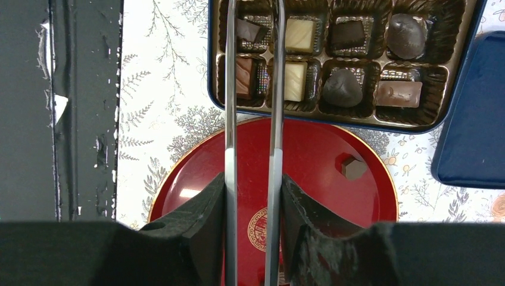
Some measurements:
Would a small leftward step of the gripper, as seen by the wrist camera, shrink its side-to-side gap to the blue lid?
no
Is a small rightward camera yaw a good way to centre the blue lid?
yes
